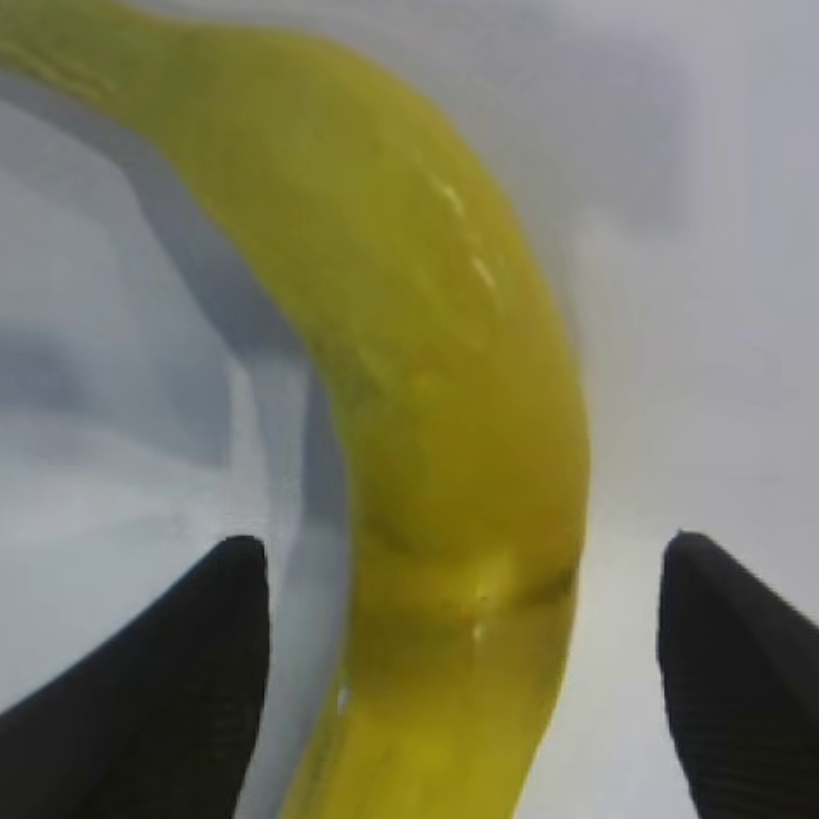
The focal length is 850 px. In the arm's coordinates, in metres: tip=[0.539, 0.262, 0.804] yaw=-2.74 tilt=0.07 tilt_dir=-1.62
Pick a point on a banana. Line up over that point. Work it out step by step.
Banana: at (414, 385)
Spot straight below the gripper: (463, 582)
Offset right in the image ~ -0.008 m
Offset up in the image ~ 0.030 m
Image right, in the arm's axes = (cos(yaw), sin(yaw)) = (cos(-2.74), sin(-2.74)) = (-0.920, -0.391)
Image up, in the arm's axes = (-sin(yaw), cos(yaw)) = (0.391, -0.920)
Move = offset right * image right + offset up * image up = -0.008 * (-0.920, -0.391) + 0.030 * (0.391, -0.920) = (0.019, -0.024) m
Goal = tip + move = (0.539, 0.262) + (0.019, -0.024) = (0.558, 0.238) m
Length of the move = sqrt(0.019**2 + (-0.024)**2) = 0.031 m
Lined up already (within 0.02 m)? 0.031 >= 0.02, so no
